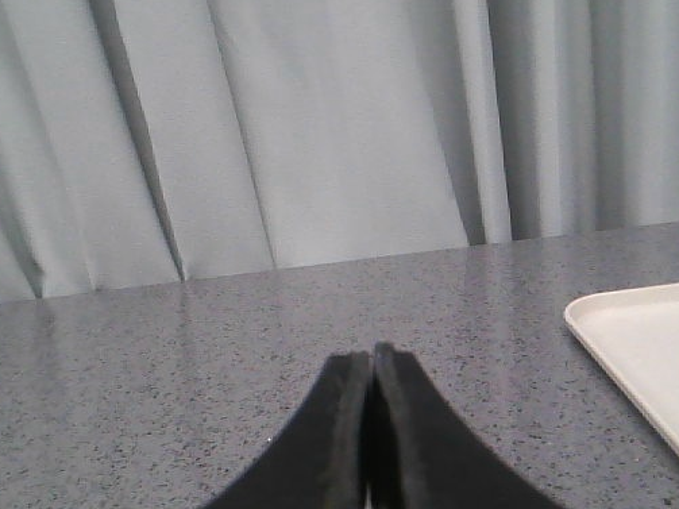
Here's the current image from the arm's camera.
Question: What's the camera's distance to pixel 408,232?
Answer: ~63.8 cm

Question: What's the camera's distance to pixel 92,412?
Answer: ~40.5 cm

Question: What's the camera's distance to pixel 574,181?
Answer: ~64.2 cm

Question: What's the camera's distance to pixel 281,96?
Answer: ~61.6 cm

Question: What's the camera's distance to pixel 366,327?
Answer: ~47.3 cm

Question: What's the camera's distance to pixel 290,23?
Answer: ~59.7 cm

